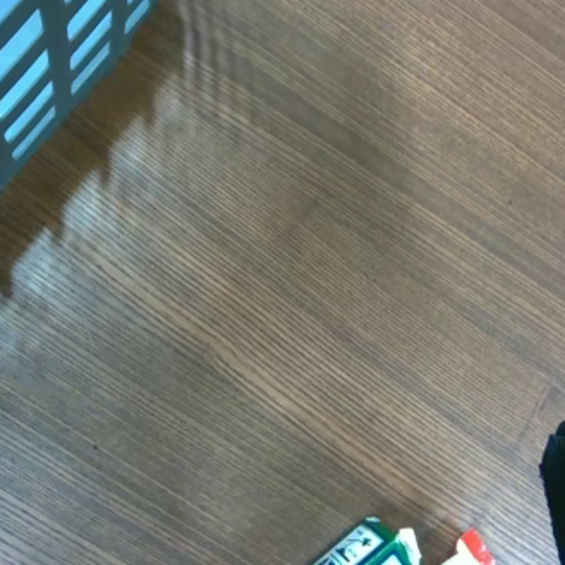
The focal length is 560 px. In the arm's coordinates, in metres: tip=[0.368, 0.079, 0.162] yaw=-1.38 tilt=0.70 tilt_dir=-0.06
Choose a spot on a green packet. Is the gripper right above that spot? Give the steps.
Green packet: pixel (375, 538)
Where the gripper would land: (192, 408)
Gap right in the picture ≈ 0.080 m
Gap up in the picture ≈ -0.054 m
Picture right, in the arm's axes = (cos(yaw), sin(yaw)) = (cos(-1.38), sin(-1.38)) = (0.190, -0.982)
Picture up, in the arm's axes = (-sin(yaw), cos(yaw)) = (0.982, 0.190)
Move = gap right * picture right + gap up * picture up = 0.080 * (0.190, -0.982) + (-0.054) * (0.982, 0.190) = (-0.038, -0.089) m
New position = tip + move = (0.368, 0.079) + (-0.038, -0.089) = (0.330, -0.010) m
Distance to move = sqrt((-0.038)^2 + (-0.089)^2) = 0.097 m
Lined up (within 0.02 m)? 0.097 >= 0.02, so no
